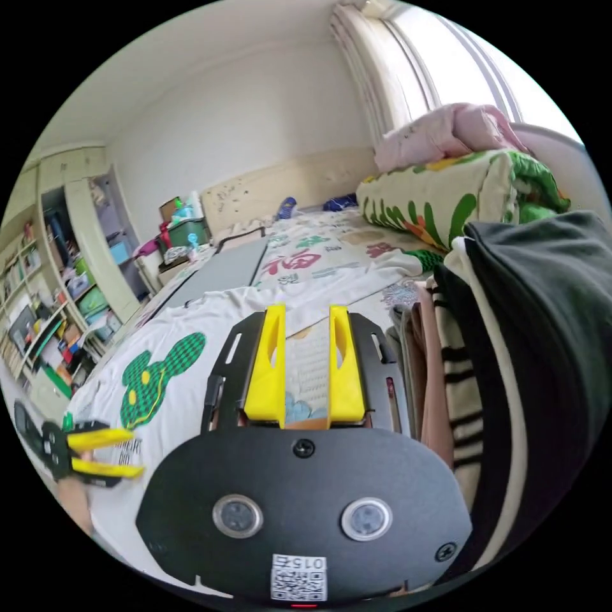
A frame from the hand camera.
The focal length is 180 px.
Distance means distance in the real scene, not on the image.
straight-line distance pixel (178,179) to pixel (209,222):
1.41m
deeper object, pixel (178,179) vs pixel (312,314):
pixel (178,179)
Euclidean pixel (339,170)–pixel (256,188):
1.77m
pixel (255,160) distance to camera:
2.90m
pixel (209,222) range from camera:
3.43m
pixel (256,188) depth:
3.19m
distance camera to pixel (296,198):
3.30m
